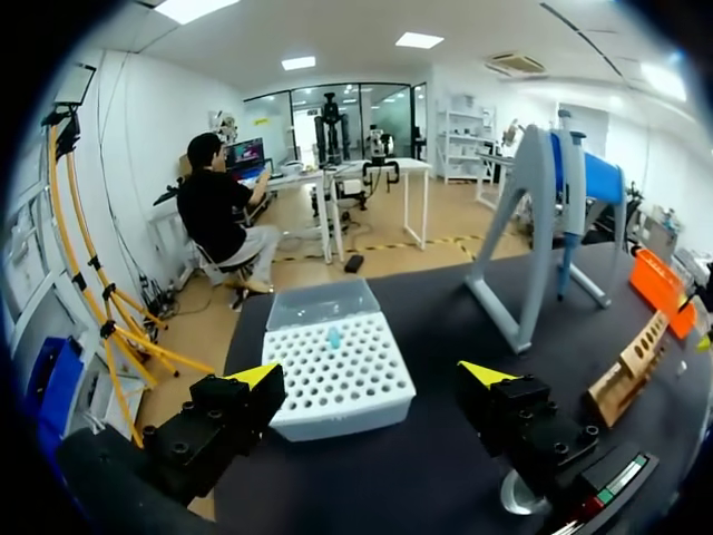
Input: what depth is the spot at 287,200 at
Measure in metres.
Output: 3.596
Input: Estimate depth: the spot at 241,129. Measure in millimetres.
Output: 3814
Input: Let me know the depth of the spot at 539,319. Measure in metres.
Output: 0.304
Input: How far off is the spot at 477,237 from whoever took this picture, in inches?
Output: 86.2
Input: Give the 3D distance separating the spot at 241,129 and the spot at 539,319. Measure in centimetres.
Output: 568.1
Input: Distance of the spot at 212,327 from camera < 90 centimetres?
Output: nope
